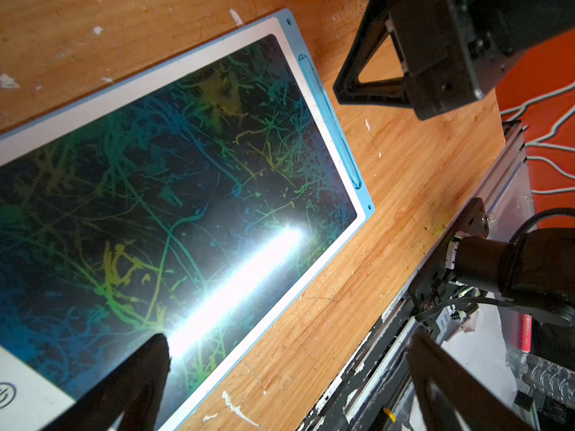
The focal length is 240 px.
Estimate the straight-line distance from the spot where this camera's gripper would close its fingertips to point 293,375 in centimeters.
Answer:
15.5

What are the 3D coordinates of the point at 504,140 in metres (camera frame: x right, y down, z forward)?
(0.376, -0.122, 0.415)

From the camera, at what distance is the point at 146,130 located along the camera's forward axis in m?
0.148

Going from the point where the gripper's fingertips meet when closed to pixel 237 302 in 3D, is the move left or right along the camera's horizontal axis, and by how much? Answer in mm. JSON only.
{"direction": "left", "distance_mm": 38}

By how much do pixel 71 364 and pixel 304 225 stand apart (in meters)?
0.172

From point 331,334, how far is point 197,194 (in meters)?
0.181

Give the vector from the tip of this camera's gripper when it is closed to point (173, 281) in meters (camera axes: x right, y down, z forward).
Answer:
(-0.077, -0.007, 0.066)

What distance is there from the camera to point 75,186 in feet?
0.437

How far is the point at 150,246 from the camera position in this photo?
0.505 feet

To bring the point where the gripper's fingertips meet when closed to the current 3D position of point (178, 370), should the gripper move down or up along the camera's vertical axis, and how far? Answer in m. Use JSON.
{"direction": "down", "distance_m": 0.052}

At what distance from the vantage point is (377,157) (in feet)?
0.851

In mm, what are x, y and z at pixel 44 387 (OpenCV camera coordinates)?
(-133, 88, 134)

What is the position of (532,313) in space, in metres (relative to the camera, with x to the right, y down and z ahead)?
(0.262, 0.097, 0.259)

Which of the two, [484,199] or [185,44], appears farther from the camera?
[484,199]

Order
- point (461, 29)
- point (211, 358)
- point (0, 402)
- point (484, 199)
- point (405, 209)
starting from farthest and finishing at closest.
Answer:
point (484, 199)
point (405, 209)
point (211, 358)
point (0, 402)
point (461, 29)

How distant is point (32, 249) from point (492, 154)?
55.6 centimetres

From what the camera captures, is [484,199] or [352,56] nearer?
[352,56]

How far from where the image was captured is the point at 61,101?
0.423ft

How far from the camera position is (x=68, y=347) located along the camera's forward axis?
13.7cm

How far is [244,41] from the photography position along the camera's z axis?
175 mm

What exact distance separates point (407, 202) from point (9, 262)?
0.334 m

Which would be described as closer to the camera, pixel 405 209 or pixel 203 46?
pixel 203 46

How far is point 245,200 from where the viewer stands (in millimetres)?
184

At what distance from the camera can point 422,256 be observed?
31.4 cm

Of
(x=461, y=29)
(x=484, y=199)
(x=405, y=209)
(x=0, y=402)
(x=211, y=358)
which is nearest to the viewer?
(x=461, y=29)

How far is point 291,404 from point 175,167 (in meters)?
0.217

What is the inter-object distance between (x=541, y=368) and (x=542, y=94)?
520 millimetres
